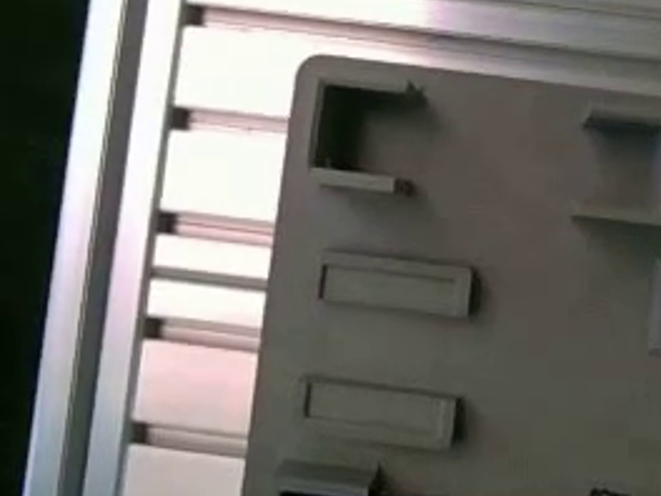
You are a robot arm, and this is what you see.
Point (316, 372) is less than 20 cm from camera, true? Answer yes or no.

no

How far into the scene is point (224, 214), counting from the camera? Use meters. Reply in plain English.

In camera coordinates, point (224, 214) has a depth of 0.388 m.

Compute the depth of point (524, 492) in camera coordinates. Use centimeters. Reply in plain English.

In this image, the depth of point (524, 492) is roughly 36.3 cm.

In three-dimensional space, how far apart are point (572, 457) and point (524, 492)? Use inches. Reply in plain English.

Point (572, 457) and point (524, 492) sit about 0.8 in from each other.

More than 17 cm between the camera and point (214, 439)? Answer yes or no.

yes

